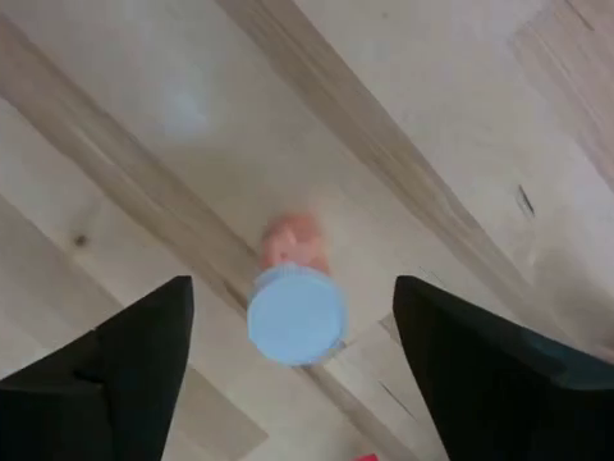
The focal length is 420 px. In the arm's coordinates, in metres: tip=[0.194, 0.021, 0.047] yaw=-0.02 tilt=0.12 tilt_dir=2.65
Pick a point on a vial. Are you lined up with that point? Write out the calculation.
Vial: pixel (296, 307)
Going straight down, the gripper lands at: (305, 300)
Error right in the picture ≈ -0.002 m
Error up in the picture ≈ -0.003 m
Picture right, in the arm's axes = (cos(yaw), sin(yaw)) = (cos(-0.02), sin(-0.02)) = (1.000, -0.020)
Picture up, in the arm's axes = (-sin(yaw), cos(yaw)) = (0.020, 1.000)
Move = error right · picture right + error up · picture up = -0.002 · (1.000, -0.020) + (-0.003) · (0.020, 1.000) = (-0.002, -0.003) m
Goal = tip + move = (0.194, 0.021) + (-0.002, -0.003) = (0.192, 0.018) m
Distance to move = √((-0.002)² + (-0.003)²) = 0.004 m
Lined up (within 0.02 m)? 0.004 < 0.02, so yes
